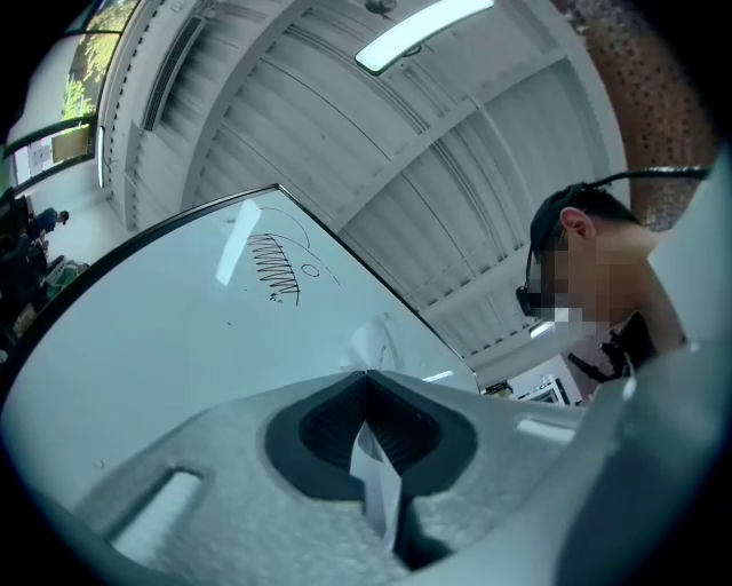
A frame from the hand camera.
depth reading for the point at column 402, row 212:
152 cm
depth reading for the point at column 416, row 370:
41 cm
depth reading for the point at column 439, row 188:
134 cm
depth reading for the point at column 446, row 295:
207 cm
